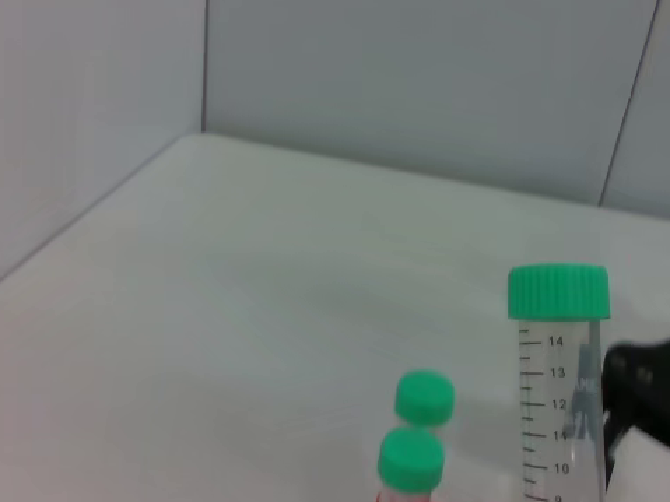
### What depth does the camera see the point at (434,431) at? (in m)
0.299 m

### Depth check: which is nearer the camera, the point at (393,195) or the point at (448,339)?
the point at (448,339)

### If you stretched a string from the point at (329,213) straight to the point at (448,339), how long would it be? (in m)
0.184 m

